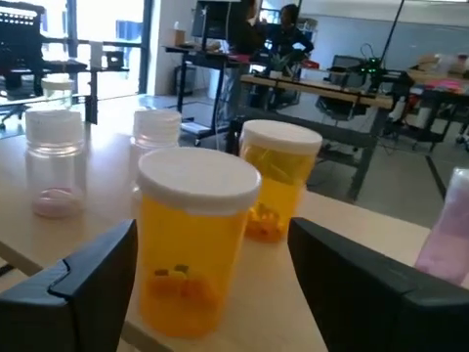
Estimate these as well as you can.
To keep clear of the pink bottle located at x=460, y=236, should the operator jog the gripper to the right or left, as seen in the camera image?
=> left
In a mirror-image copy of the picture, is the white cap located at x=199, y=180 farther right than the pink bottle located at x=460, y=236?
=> yes
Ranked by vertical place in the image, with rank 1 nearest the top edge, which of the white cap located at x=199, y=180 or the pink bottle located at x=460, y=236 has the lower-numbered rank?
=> the white cap
